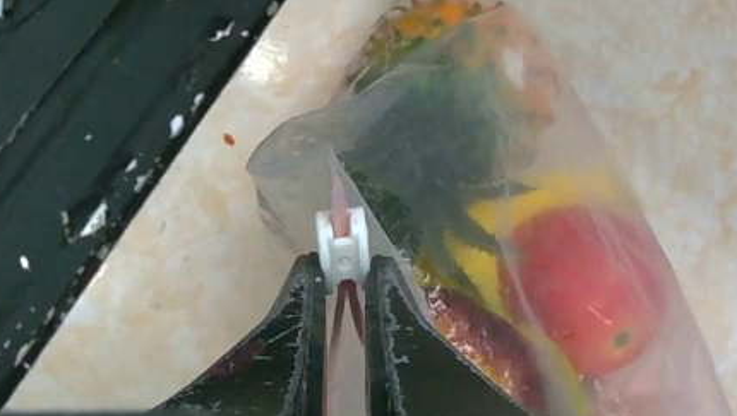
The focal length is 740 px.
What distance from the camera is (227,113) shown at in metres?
0.38

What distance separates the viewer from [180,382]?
0.36 meters

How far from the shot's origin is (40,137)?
0.34 metres

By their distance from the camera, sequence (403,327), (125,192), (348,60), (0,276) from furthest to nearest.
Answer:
(348,60)
(125,192)
(0,276)
(403,327)

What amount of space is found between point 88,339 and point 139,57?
0.14 meters

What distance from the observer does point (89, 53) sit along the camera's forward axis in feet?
1.17

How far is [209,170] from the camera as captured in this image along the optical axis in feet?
1.24

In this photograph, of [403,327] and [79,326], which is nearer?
[403,327]

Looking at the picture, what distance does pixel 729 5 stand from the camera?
22.09 inches

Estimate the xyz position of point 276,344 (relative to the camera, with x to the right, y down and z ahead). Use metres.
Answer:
(-0.012, 0.019, 0.101)

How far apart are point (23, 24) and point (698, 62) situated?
1.474ft

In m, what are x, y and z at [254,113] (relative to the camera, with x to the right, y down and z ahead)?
(-0.060, -0.050, 0.391)

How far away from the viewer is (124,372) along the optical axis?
1.141 feet

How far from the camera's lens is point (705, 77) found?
539mm

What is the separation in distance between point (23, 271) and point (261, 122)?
0.446ft

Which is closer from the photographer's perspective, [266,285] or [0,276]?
[0,276]

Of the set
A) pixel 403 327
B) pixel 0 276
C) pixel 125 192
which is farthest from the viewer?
pixel 125 192

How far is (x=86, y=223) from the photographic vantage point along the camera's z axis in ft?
1.14

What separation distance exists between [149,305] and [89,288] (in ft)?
0.09

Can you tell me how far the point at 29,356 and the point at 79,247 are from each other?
2.07 inches

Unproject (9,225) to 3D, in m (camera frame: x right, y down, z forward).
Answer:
(-0.161, 0.008, 0.332)

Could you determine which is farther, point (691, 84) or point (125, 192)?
point (691, 84)

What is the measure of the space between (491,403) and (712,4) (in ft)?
1.84
